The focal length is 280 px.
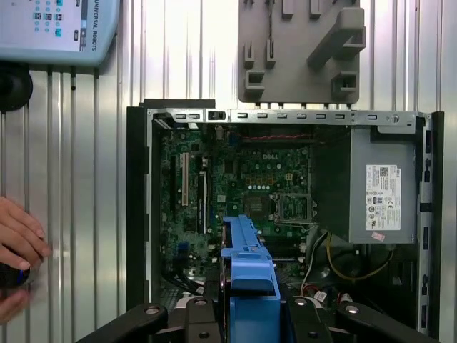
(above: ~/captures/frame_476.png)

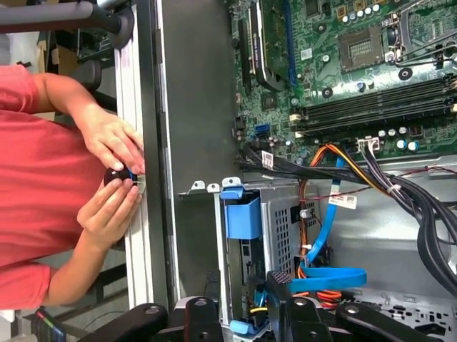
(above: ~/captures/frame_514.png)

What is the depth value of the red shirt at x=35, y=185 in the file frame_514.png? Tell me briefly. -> 24.0 inches, roughly.
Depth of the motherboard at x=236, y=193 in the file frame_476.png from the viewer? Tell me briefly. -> 18.6 inches from the camera.
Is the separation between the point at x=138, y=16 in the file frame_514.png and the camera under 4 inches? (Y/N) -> N.
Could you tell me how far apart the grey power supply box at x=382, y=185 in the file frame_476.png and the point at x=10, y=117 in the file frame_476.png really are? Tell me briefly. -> Roughly 23.2 inches.
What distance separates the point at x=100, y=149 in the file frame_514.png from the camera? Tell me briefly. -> 19.5 inches, roughly.
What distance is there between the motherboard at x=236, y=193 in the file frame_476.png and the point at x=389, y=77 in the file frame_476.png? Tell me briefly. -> ~13.3 inches
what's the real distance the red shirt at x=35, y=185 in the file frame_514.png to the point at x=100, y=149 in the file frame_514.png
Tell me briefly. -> About 9.2 inches, straight-line.
